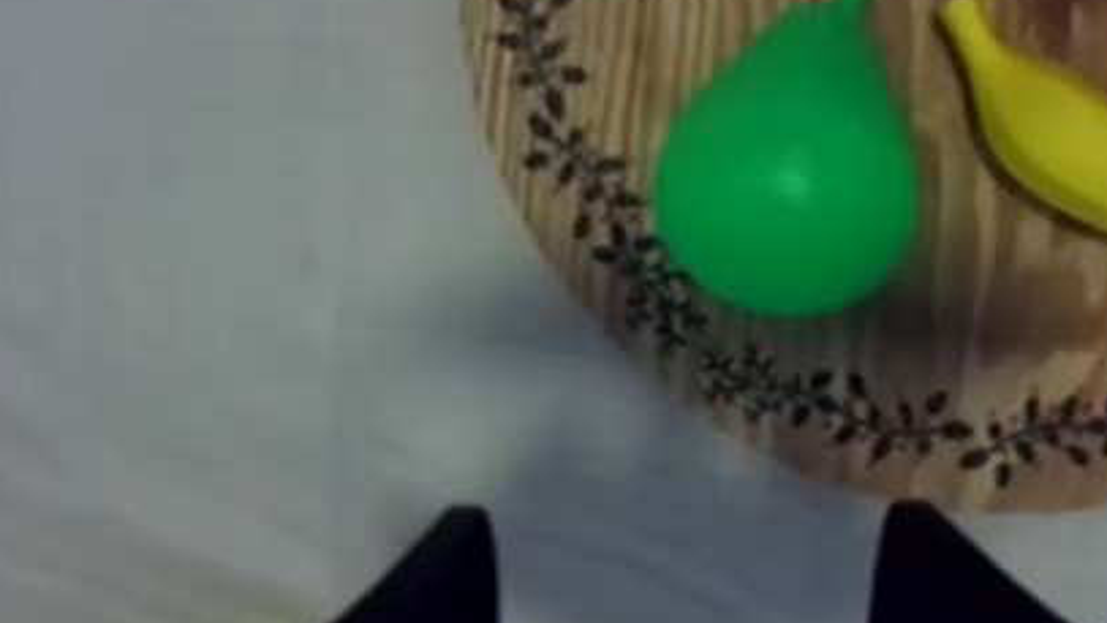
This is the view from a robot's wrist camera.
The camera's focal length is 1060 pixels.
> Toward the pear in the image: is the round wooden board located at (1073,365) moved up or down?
up
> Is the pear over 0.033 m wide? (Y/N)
Y
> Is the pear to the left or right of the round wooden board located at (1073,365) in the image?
left
